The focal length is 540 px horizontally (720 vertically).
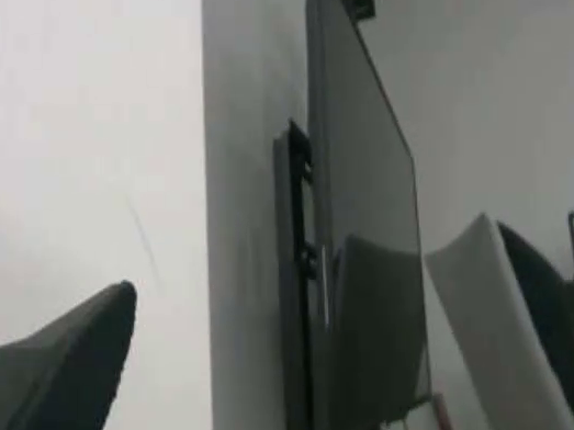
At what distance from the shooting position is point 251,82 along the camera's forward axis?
1.056m

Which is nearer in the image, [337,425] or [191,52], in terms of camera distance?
[337,425]

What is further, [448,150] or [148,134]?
[448,150]

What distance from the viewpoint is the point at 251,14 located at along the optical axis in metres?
1.082

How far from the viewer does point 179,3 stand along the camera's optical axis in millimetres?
937

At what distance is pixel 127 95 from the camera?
94.9cm

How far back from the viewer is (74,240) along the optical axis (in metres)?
0.953

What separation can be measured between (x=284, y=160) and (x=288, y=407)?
1.030ft

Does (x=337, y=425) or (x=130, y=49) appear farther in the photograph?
(x=130, y=49)

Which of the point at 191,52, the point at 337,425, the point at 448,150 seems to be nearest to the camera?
the point at 337,425

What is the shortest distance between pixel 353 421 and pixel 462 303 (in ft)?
3.380

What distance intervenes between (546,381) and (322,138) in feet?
3.627

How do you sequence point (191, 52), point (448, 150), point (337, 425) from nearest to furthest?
point (337, 425), point (191, 52), point (448, 150)

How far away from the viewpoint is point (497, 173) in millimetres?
2876

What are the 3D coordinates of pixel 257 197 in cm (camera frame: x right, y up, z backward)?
(-5.6, 2.3, -102.7)

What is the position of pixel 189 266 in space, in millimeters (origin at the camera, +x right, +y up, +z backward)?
(-158, -64, -865)

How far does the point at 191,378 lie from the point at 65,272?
0.290 metres

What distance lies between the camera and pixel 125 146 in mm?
936

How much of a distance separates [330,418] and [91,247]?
1.555 ft

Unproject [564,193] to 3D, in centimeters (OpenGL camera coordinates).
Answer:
(144.9, 8.2, -271.0)

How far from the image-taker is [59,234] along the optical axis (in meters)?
0.964

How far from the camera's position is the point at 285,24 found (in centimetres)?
123.8

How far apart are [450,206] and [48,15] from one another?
7.754ft
